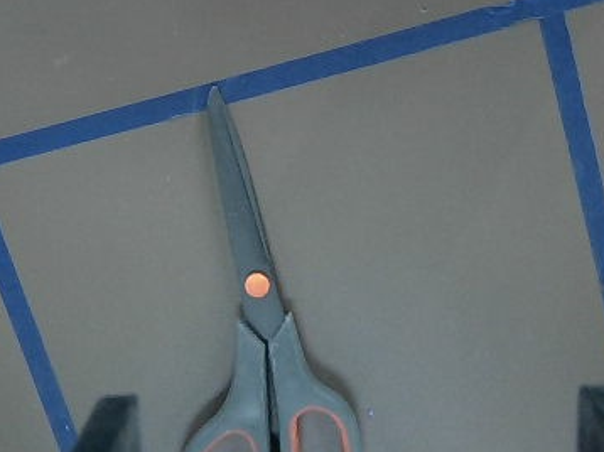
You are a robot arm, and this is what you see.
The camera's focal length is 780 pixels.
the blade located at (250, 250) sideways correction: 3 cm left
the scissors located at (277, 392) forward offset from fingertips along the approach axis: 15 cm
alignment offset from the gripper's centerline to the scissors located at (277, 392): 2 cm left; 6 cm down
